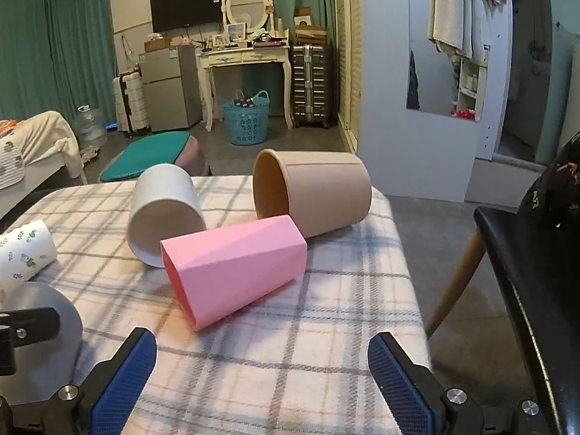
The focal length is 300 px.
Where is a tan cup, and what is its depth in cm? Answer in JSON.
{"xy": [323, 189], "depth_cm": 23.3}
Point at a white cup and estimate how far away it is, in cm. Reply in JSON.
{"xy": [17, 254], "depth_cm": 23.0}
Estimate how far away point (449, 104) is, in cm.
103.0
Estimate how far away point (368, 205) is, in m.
0.26
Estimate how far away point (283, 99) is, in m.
2.33
